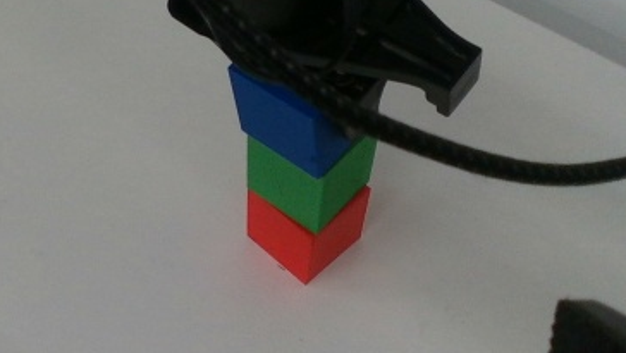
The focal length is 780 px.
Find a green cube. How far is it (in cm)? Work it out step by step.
Location: (312, 198)
Edge pixels: (247, 183), (363, 185)
Size in pixels = √((363 - 247)² + (185 - 183)²) = 116 px
Real size ≈ 6.2 cm
Distance from the camera = focal length × real size / size in pixels = 780 × 6.2 / 116 = 41.7 cm
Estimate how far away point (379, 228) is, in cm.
47.1
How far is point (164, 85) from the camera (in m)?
0.540
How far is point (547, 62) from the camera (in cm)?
56.7
